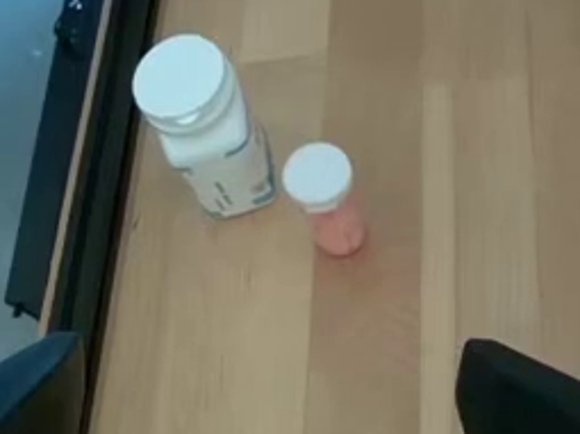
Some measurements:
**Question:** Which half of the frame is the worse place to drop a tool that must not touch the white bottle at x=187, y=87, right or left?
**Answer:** left

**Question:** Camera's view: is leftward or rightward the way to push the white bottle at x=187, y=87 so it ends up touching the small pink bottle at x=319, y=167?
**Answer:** rightward

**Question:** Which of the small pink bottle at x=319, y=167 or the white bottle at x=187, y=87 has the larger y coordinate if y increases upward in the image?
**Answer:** the white bottle

